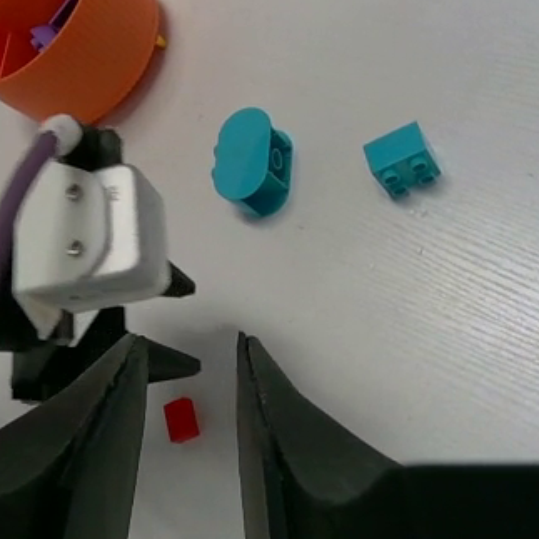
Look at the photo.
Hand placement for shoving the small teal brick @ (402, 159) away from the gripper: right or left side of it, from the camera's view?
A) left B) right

A

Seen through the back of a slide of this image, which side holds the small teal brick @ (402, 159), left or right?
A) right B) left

B

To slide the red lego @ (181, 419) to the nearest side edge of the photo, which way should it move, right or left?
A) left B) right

A

